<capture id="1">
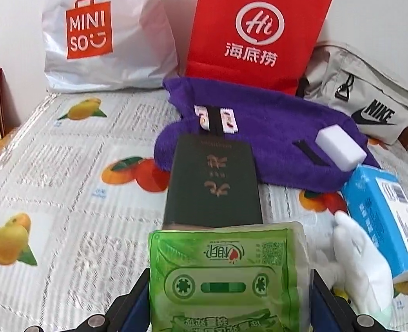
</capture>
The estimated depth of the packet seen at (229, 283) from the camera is 88 mm.
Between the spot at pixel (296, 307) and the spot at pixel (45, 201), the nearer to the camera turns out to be the spot at pixel (296, 307).
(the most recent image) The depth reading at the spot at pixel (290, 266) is 89 mm.
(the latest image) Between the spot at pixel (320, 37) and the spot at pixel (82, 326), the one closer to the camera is the spot at pixel (82, 326).
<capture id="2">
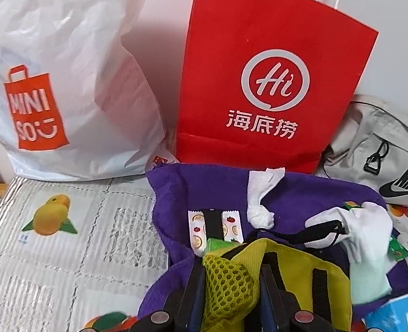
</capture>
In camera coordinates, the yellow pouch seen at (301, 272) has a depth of 127 mm.
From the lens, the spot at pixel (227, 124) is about 323 mm away.
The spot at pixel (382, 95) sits 390 mm from the camera.
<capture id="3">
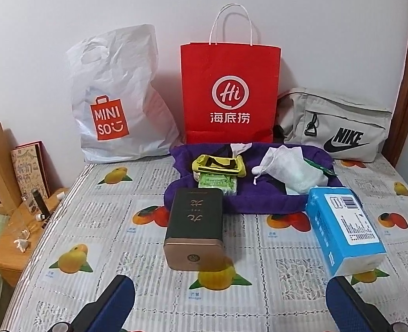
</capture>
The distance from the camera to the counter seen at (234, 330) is 246 mm.
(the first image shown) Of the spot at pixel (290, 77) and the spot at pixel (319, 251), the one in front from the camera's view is the spot at pixel (319, 251).
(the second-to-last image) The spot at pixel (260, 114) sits 308 mm from the camera.
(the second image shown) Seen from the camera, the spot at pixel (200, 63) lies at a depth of 271 mm.
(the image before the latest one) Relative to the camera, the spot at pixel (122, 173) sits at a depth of 307 mm.
